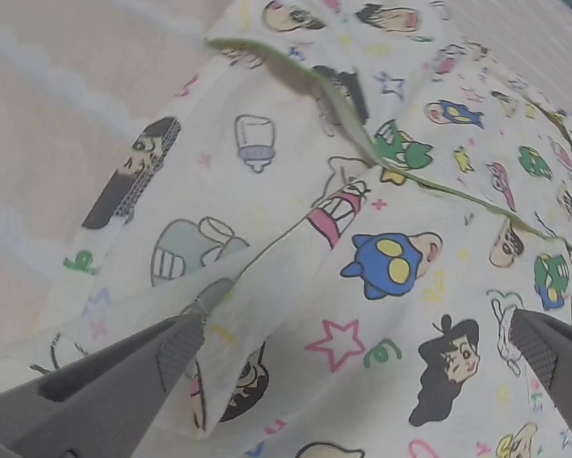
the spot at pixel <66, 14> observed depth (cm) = 16.5
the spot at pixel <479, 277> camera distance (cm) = 19.3
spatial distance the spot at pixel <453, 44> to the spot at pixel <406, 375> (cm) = 28.7
